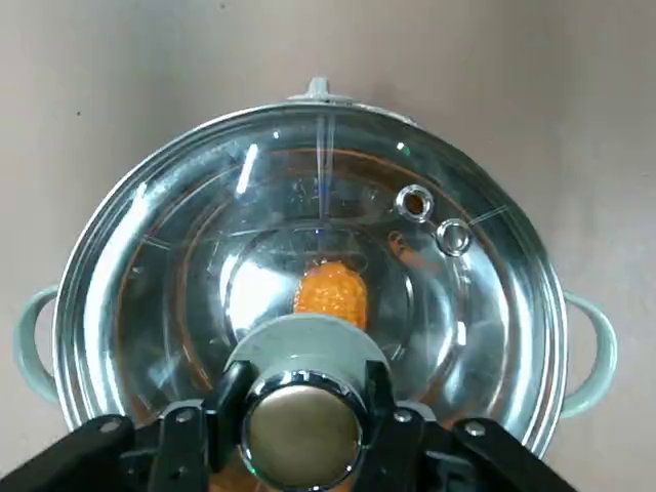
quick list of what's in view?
pot, glass lid with knob, orange item, black gripper, plain surface
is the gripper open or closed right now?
closed on the knob
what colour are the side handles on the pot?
They're a pale grey-green.
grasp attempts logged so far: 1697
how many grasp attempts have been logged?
1697 grasp attempts have been logged so far.
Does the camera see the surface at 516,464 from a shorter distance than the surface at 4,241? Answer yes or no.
Yes
